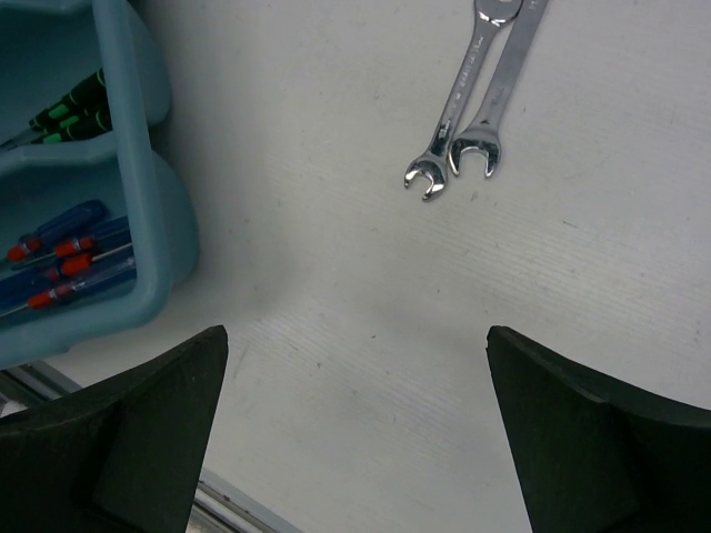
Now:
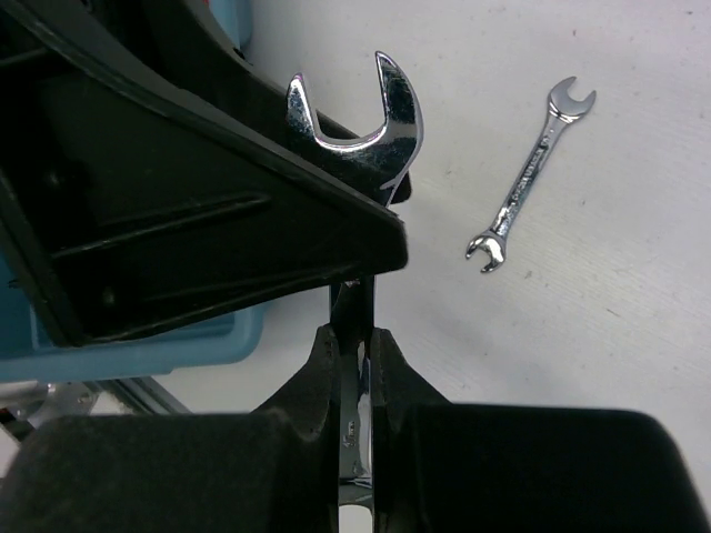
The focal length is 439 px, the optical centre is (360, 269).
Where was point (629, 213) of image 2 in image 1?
[573, 114]
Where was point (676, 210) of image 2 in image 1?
[621, 104]
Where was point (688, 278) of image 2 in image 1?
[643, 175]
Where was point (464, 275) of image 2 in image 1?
[406, 207]
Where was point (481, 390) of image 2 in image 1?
[438, 331]
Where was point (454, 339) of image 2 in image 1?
[402, 279]
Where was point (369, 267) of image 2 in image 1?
moved
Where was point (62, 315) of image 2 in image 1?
moved
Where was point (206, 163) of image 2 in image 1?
out of view
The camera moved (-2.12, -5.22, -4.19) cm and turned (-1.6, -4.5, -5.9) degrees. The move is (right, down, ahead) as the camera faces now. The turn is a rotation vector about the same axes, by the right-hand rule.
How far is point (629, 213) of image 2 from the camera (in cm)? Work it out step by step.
Match in image 1: (573, 114)
Lens distortion: small
With the camera's turn undone = (573, 114) rotated by (1.6, 4.5, 5.9) degrees = (636, 119)
Parallax in y = 119 - 213 = -94 px
Pixels from centre = 119 - 269 = -150 px
Depth = (focal length × move down - pixels from centre × move ahead) / parallax = (439 × (-5.22) - (-150) × (-4.19)) / (-94) = (-2291.58 - 628.5) / (-94) = -2920.08 / (-94) = 31.1 cm
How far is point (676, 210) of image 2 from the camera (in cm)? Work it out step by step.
Match in image 1: (621, 104)
Lens distortion: small
With the camera's turn undone = (621, 104) rotated by (1.6, 4.5, 5.9) degrees = (691, 112)
Parallax in y = 112 - 210 = -98 px
Pixels from centre = 112 - 269 = -157 px
Depth = (focal length × move down - pixels from centre × move ahead) / parallax = (439 × (-5.22) - (-157) × (-4.19)) / (-98) = (-2291.58 - 657.83) / (-98) = -2949.41 / (-98) = 30.1 cm
